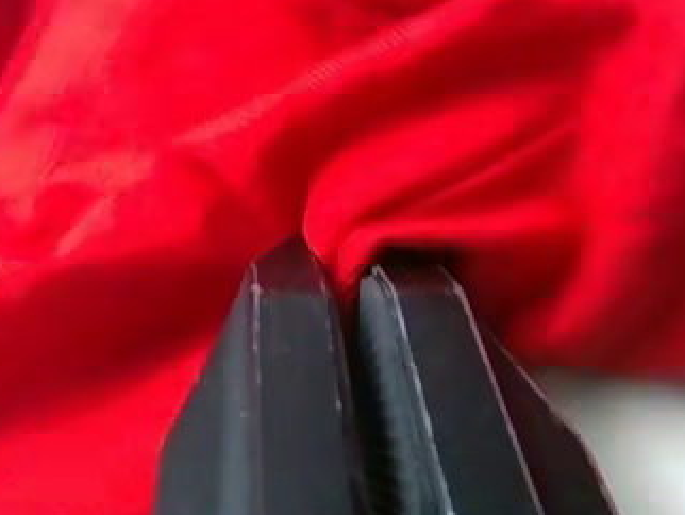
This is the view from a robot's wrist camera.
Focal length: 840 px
[request] distance from the spot at 473,64 to the spot at 243,28 in centimetres? Return JSON.
[reply] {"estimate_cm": 4.0}
[request] I'm checking: the spot at 473,64 further than 6 cm from the camera? Return JSON.
[reply] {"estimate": true}
[request] What is the distance between the camera and the spot at 243,28 in centimetres? Return JSON.
[reply] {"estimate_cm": 11.4}
[request] Any idea how far the spot at 637,43 is from the spot at 520,32 in centimetres? Return JSON.
[reply] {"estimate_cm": 1.1}
[request] Camera distance of the spot at 318,32 in centimetres? Return JSON.
[reply] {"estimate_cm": 11.1}
[request] Please determine how far apart the spot at 77,164 and the spot at 318,32 are. Answer in centimetres. Return JSON.
[reply] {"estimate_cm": 3.7}
[request] what is distance of the spot at 637,43 to the camera
Answer in centimetres. Return JSON.
[reply] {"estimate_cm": 8.3}
[request] depth from camera for the spot at 520,32
Answer in centimetres. Return JSON.
[reply] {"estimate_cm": 8.5}
